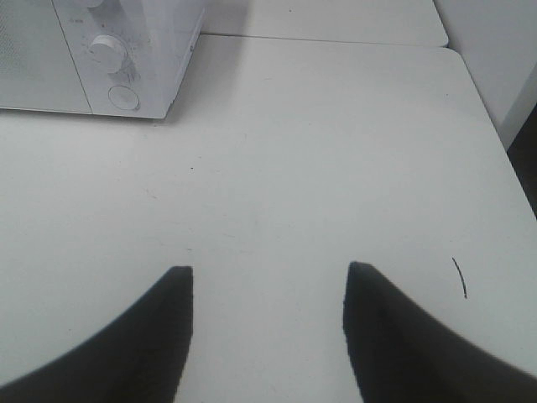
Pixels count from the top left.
**Write the position of the round white button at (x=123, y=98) relative to the camera as x, y, z, in inches, using the axes x forward, y left, z up.**
(19.9, 6.8, 4.1)

**Could you estimate the x, y, z coordinates of the larger white power knob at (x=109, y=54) relative to the camera? I'd like them in inches, and the axes are x forward, y left, z up.**
(17.4, 6.6, 5.4)

